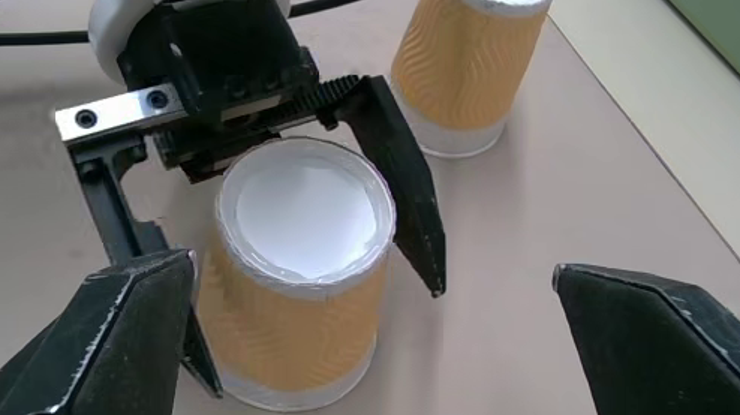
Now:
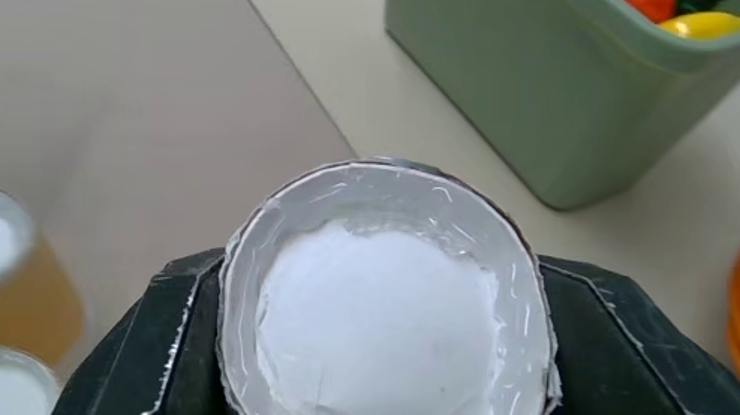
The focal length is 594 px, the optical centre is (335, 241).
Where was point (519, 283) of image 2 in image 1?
moved
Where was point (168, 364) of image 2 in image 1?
on the gripper
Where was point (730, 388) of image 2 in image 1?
on the gripper
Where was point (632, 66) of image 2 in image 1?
out of view
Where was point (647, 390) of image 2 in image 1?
on the gripper
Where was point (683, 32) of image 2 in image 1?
out of view
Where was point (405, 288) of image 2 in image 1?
out of view
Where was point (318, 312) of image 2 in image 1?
out of view
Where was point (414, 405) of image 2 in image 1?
out of view
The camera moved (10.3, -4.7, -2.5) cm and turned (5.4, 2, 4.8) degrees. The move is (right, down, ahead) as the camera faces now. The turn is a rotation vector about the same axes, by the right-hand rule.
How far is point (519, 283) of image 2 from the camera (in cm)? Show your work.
Same point in image 1: it moved, so can't triangulate
Estimated depth ≈ 8.2 cm
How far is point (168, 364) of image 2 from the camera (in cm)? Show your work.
Same point in image 1: it moves with the camera, so can't triangulate
Estimated depth ≈ 6.3 cm
